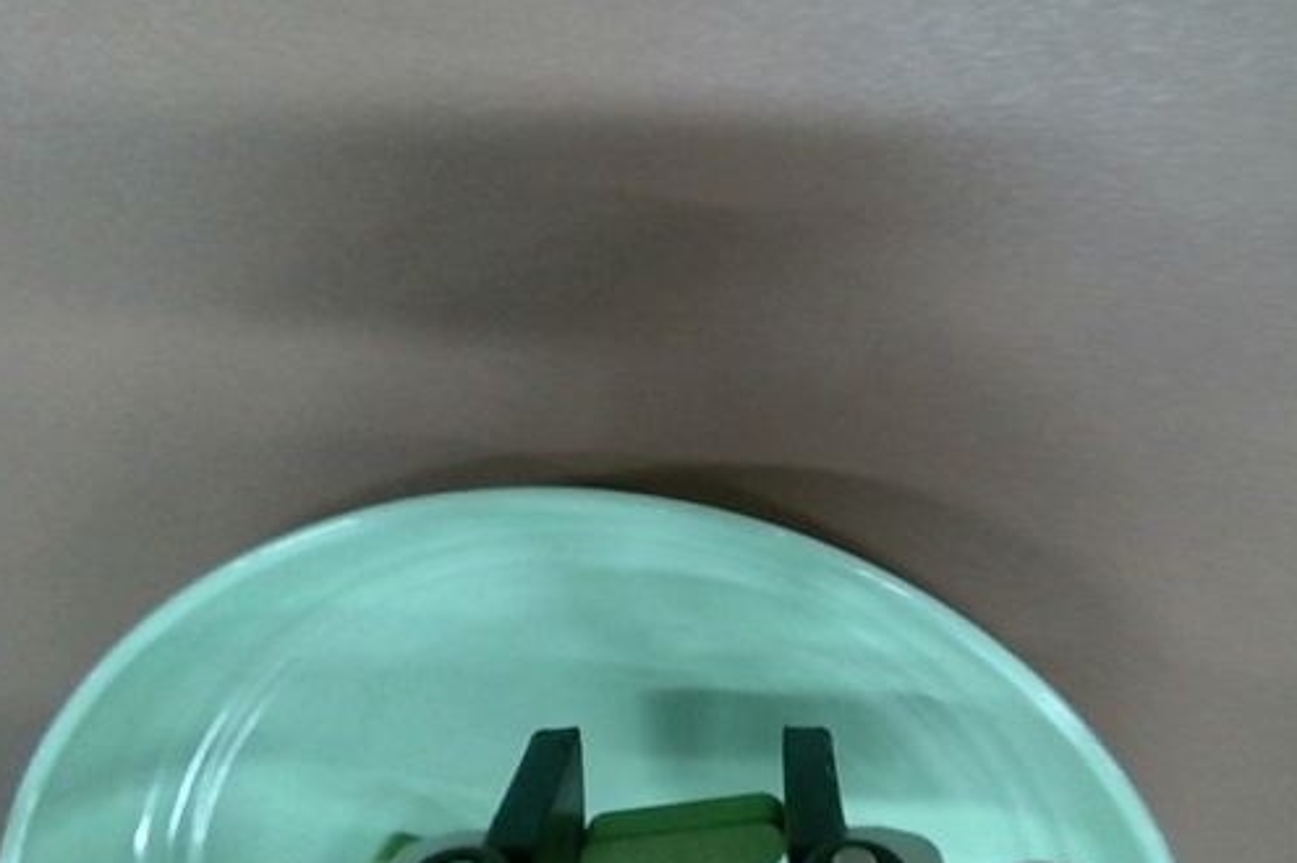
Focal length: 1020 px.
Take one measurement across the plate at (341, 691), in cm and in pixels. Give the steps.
Real span ~ 15.8 cm
Edge pixels: (29, 765), (1068, 706)
Apparent span = sqrt((1068 - 29)**2 + (765 - 706)**2) = 1041 px
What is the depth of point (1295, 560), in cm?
16.1
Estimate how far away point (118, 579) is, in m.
0.17
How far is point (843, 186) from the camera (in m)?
0.15
